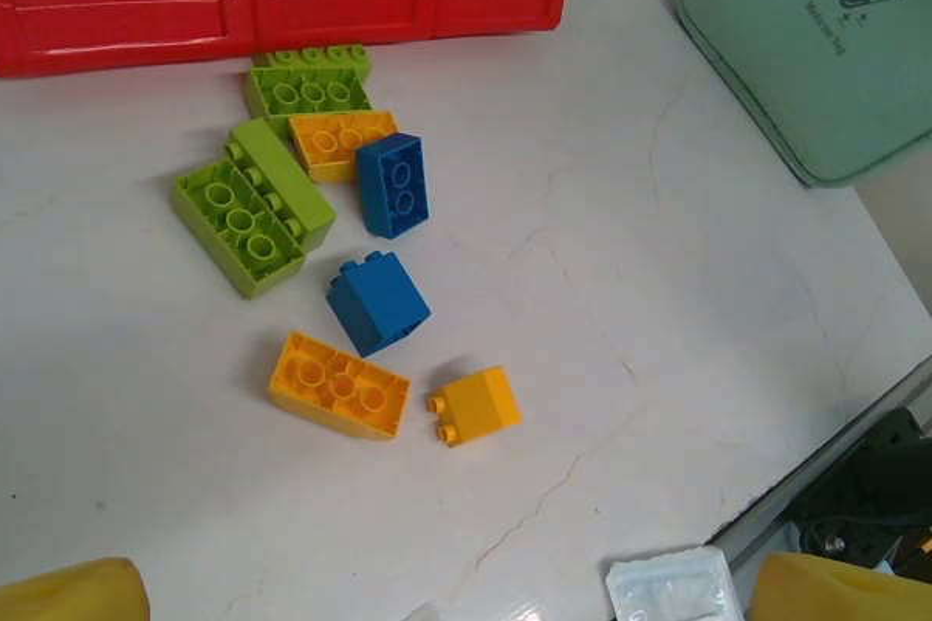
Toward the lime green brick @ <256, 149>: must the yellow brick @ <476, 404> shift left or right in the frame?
left

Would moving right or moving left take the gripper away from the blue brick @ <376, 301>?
right

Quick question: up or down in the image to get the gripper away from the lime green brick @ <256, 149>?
down

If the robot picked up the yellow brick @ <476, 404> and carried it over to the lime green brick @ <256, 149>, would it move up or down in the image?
up

